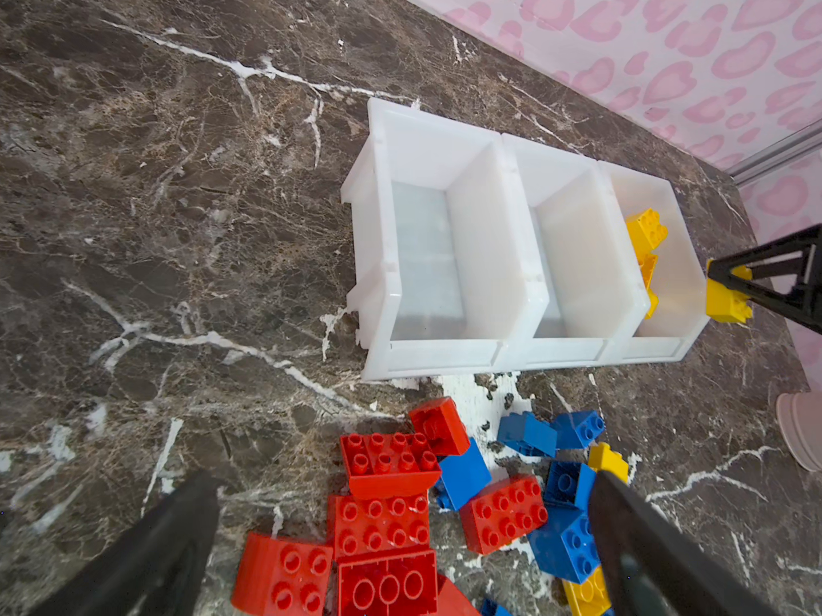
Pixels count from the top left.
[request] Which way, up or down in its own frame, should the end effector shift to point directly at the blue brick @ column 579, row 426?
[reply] It's down.
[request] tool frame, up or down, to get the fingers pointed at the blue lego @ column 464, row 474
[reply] Move the gripper down.
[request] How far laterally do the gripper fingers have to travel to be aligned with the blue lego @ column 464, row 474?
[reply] 1.8 in right, approximately.
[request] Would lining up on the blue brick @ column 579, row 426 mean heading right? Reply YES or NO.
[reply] YES
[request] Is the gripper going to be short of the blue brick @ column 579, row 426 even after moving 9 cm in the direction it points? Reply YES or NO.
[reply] YES
